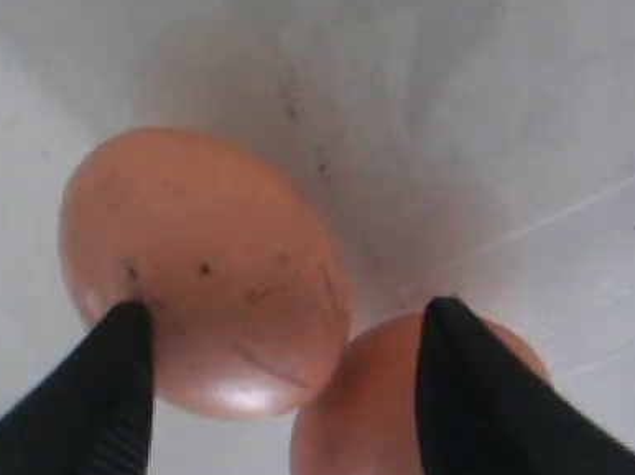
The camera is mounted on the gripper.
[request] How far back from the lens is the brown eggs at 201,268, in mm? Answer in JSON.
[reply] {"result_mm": 118}
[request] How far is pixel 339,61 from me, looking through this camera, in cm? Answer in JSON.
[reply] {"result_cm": 14.6}
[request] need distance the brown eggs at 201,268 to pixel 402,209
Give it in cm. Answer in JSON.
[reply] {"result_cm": 6.1}
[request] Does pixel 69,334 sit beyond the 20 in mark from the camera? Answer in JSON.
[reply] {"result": false}
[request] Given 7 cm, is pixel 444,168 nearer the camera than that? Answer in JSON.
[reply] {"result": false}
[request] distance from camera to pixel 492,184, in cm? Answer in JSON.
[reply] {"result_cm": 16.2}
